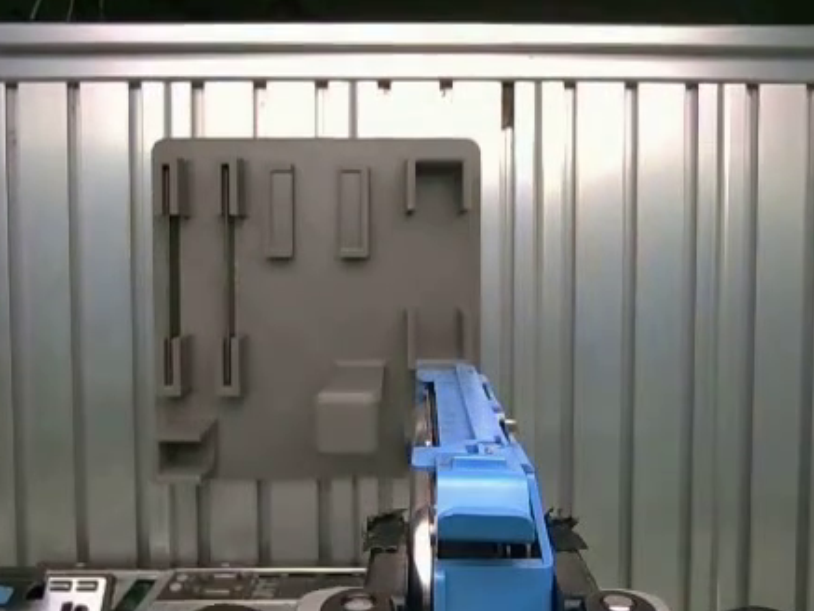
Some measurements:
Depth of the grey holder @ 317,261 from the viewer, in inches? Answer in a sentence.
The grey holder @ 317,261 appears at a camera distance of 18.3 in.

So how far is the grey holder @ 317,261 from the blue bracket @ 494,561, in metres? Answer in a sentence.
Measured in 3D, the distance from the grey holder @ 317,261 to the blue bracket @ 494,561 is 0.349 m.

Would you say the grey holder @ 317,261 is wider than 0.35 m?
No.

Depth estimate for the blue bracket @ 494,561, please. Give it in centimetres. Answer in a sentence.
From the viewpoint of this photo, the blue bracket @ 494,561 is 13.0 cm away.

